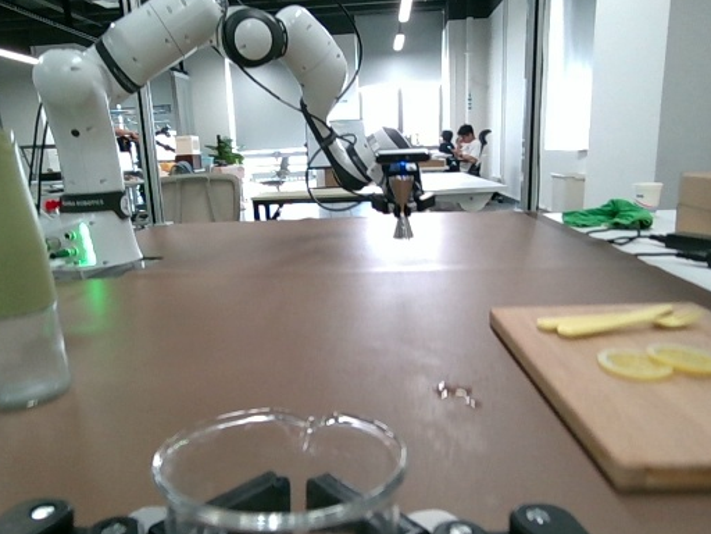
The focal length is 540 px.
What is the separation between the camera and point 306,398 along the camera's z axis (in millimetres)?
459

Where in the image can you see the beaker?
[281, 498]

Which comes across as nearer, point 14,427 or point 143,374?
point 14,427

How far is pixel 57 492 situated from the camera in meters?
0.334

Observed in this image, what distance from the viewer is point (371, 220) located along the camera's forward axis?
1589 mm

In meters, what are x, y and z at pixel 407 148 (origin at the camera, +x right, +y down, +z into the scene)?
(0.100, -0.229, 1.050)

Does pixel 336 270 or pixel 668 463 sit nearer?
pixel 668 463

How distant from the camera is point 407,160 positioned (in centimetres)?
102.1

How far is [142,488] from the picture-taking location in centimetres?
33.7

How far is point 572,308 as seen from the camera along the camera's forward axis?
63.2 cm

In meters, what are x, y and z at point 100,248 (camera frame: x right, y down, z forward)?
(-0.481, -0.035, 1.000)

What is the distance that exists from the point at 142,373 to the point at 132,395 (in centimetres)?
5.3

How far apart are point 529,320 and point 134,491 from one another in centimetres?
42.4

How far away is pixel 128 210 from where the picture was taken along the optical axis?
1.045 m

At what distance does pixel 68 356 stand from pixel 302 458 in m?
0.524

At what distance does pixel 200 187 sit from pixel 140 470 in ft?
7.842

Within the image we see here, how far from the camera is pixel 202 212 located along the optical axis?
2.628 meters

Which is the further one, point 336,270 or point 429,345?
point 336,270
